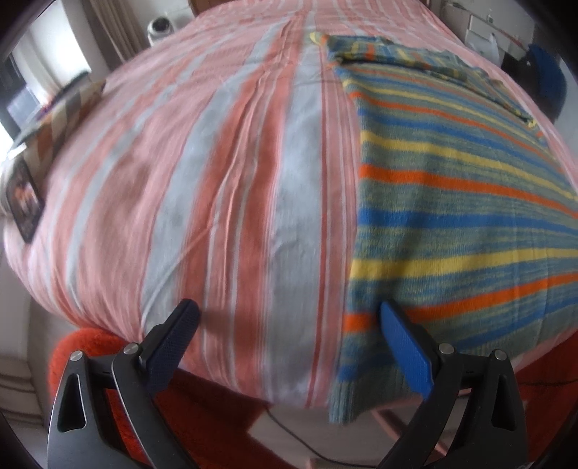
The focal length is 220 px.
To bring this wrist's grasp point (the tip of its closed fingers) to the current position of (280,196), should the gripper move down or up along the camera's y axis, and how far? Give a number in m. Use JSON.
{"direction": "up", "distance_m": 0.054}

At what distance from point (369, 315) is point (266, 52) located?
0.334 metres

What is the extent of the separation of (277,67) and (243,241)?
8.24 inches

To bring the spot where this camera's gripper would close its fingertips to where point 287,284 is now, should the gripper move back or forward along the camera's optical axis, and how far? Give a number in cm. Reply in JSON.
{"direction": "back", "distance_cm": 3.3}

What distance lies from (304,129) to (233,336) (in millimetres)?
128

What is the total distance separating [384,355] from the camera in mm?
83

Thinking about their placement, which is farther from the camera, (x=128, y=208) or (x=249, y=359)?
(x=128, y=208)

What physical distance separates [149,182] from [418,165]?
0.571ft

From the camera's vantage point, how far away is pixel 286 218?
109 mm

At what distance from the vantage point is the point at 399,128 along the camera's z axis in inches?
4.80

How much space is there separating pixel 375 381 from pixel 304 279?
0.201 ft

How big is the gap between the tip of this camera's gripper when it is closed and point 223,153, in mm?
95

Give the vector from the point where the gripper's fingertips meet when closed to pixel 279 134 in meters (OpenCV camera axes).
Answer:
(-0.005, -0.100, 0.003)

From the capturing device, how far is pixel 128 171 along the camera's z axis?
137mm

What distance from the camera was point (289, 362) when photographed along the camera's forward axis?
8.8 centimetres

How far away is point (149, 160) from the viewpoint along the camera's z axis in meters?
0.139

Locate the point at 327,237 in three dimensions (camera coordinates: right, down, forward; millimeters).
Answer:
(19, 2, 103)

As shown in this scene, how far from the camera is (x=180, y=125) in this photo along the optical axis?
0.155 m

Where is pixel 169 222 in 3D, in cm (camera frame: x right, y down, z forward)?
(-6.8, -0.7, 11.4)

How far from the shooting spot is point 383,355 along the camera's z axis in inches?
3.26

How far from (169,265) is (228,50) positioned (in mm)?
349

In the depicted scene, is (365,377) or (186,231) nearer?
(365,377)

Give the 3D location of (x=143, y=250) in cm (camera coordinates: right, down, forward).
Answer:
(-8.4, 1.0, 10.9)

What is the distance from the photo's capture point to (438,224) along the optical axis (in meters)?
0.096

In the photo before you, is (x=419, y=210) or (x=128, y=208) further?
(x=128, y=208)
